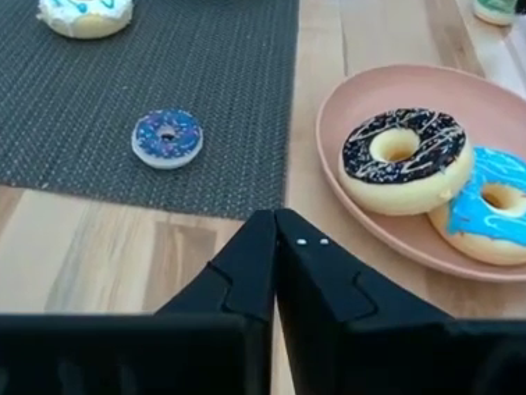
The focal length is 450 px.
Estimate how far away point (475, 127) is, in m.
0.363
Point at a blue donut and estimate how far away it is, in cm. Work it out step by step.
Position in the image: (166, 130)
Endpoints: (134, 135), (201, 135)
Size in the image = 201 - 134 = 67 px
Actual size ≈ 4.6 cm
Distance from the camera = focal length · actual size / size in the image = 450 · 4.6 / 67 = 30.9 cm
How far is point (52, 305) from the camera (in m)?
0.245
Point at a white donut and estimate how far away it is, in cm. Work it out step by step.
Position in the image: (85, 4)
Endpoints: (39, 5), (132, 5)
Size in the image = 132 - 39 = 93 px
Actual size ≈ 8.2 cm
Distance from the camera = focal length · actual size / size in the image = 450 · 8.2 / 93 = 39.7 cm
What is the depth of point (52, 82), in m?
0.368
